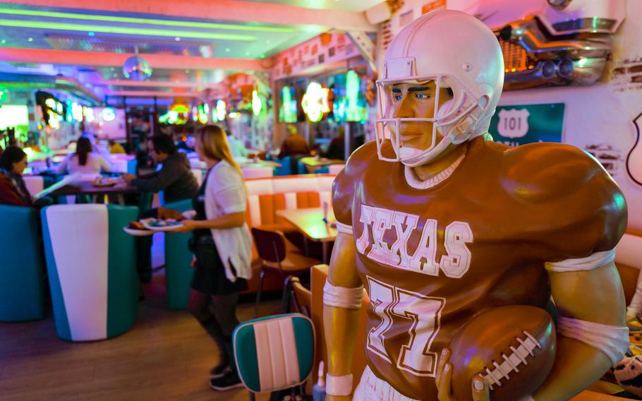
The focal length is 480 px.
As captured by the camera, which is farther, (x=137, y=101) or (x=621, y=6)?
(x=137, y=101)

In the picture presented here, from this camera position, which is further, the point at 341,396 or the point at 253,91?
the point at 253,91

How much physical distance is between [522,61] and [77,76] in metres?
12.9

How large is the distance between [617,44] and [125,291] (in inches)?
147

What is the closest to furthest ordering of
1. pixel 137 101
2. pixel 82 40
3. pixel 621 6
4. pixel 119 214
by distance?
pixel 621 6 → pixel 119 214 → pixel 82 40 → pixel 137 101

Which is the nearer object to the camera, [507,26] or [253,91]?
[507,26]

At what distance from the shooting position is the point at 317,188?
5070mm

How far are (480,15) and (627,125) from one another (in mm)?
1412

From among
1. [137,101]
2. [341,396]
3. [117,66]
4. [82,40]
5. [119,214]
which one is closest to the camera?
[341,396]

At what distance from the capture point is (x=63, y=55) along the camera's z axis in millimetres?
9250

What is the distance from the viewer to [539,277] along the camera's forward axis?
0.90m

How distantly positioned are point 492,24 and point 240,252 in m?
2.50

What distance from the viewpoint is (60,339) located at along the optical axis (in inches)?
142

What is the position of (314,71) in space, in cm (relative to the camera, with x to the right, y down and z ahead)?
(-13, -248, 930)

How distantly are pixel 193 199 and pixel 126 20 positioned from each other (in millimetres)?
4855

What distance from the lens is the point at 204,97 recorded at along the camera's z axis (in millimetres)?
21547

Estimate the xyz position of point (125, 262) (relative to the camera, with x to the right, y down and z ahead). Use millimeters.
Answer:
(-1466, 462, 3615)

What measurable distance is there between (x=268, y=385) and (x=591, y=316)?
1.32 m

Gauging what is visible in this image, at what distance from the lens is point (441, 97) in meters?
0.96

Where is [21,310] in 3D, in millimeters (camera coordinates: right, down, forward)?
(-2423, 893, 3906)

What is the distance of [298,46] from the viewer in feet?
30.7

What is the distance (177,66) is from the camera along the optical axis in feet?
33.9

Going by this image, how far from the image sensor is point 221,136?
279 centimetres
